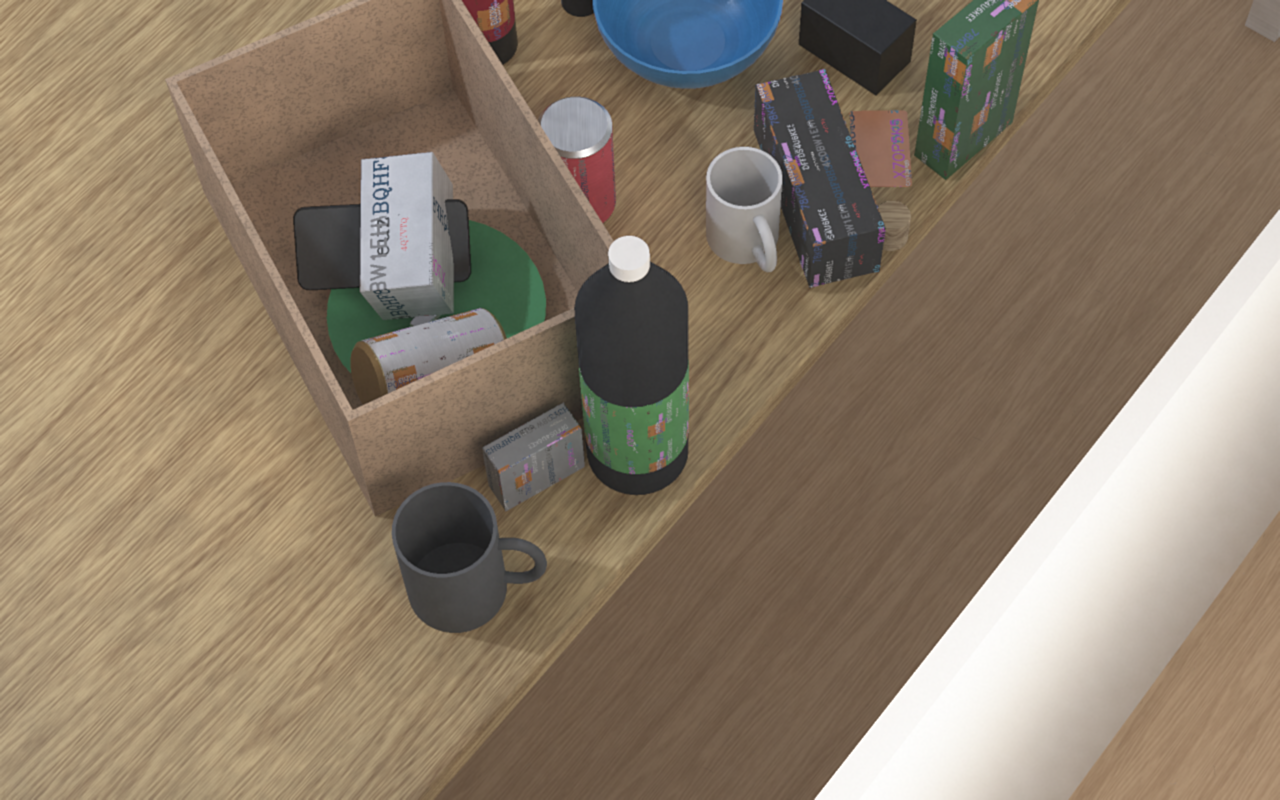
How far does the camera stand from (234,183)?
2.021m

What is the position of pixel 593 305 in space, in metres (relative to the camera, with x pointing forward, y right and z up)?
(1.651, -0.035, 0.071)

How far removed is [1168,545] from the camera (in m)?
1.901

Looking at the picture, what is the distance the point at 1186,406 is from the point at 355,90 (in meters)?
0.874

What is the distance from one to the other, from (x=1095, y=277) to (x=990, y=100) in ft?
3.733

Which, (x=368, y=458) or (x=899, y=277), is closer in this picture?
(x=368, y=458)

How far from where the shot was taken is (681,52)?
6.837ft

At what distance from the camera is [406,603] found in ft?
5.958

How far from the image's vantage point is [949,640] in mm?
1299

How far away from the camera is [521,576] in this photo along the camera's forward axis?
5.876 ft

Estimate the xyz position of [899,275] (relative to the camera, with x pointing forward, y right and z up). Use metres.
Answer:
(3.054, 0.363, 0.174)

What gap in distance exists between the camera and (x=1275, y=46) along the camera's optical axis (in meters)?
3.235

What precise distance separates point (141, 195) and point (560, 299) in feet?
1.338

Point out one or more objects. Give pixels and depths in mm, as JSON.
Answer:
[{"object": "box", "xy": [973, 81], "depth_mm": 1898}]

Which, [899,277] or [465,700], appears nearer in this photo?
[465,700]

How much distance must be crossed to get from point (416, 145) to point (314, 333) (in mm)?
218

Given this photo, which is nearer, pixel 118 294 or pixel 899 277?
pixel 118 294

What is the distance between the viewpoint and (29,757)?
5.765 feet
